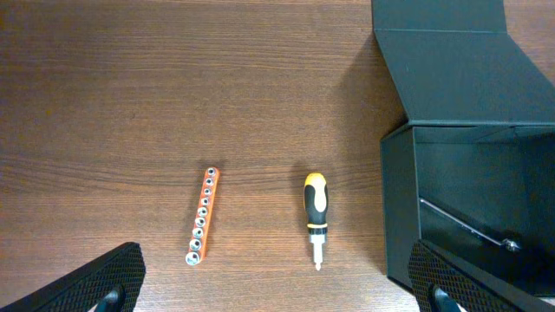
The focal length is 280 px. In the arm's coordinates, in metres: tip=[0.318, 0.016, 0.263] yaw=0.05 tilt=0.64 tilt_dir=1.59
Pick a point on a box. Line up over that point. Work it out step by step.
Box: pixel (469, 154)
Spot straight below the gripper: (272, 220)
Error right in the picture ≈ 0.270 m
Error up in the picture ≈ 0.090 m
Picture right, in the arm's axes = (cos(yaw), sin(yaw)) = (cos(0.05), sin(0.05)) = (0.999, 0.050)
Picture up, in the arm's axes = (-sin(yaw), cos(yaw)) = (-0.050, 0.999)
Move = error right · picture right + error up · picture up = 0.270 · (0.999, 0.050) + 0.090 · (-0.050, 0.999) = (0.265, 0.103) m
Target = tip + move = (0.318, 0.016) + (0.265, 0.103) = (0.583, 0.119) m
Length of the move = √(0.265² + 0.103²) = 0.284 m
Lined up to begin with (within 0.02 m)? 0.284 ≥ 0.02, so no
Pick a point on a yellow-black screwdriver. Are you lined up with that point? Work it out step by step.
Yellow-black screwdriver: pixel (315, 183)
Spot straight below the gripper: (272, 220)
Error right in the picture ≈ 0.050 m
Error up in the picture ≈ 0.047 m
Picture right, in the arm's axes = (cos(yaw), sin(yaw)) = (cos(0.05), sin(0.05)) = (0.999, 0.050)
Picture up, in the arm's axes = (-sin(yaw), cos(yaw)) = (-0.050, 0.999)
Move = error right · picture right + error up · picture up = 0.050 · (0.999, 0.050) + 0.047 · (-0.050, 0.999) = (0.048, 0.049) m
Target = tip + move = (0.318, 0.016) + (0.048, 0.049) = (0.366, 0.065) m
Length of the move = √(0.048² + 0.049²) = 0.069 m
Lined up (within 0.02 m)? 0.069 ≥ 0.02, so no
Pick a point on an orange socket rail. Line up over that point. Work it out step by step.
Orange socket rail: pixel (195, 256)
Spot straight below the gripper: (272, 220)
Error right in the picture ≈ -0.093 m
Error up in the picture ≈ -0.043 m
Picture right, in the arm's axes = (cos(yaw), sin(yaw)) = (cos(0.05), sin(0.05)) = (0.999, 0.050)
Picture up, in the arm's axes = (-sin(yaw), cos(yaw)) = (-0.050, 0.999)
Move = error right · picture right + error up · picture up = -0.093 · (0.999, 0.050) + (-0.043) · (-0.050, 0.999) = (-0.091, -0.048) m
Target = tip + move = (0.318, 0.016) + (-0.091, -0.048) = (0.227, -0.032) m
Length of the move = √((-0.091)² + (-0.048)²) = 0.103 m
Lined up to begin with (within 0.02 m)? 0.103 ≥ 0.02, so no
